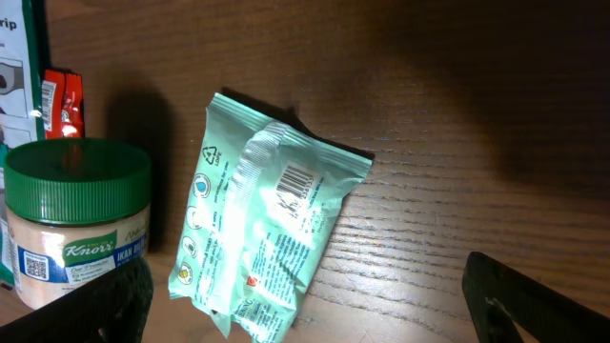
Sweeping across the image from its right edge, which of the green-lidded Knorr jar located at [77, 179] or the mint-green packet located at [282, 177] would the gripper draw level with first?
The mint-green packet
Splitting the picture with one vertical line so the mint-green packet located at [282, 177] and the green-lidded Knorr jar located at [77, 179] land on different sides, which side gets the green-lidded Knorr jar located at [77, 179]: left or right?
Left
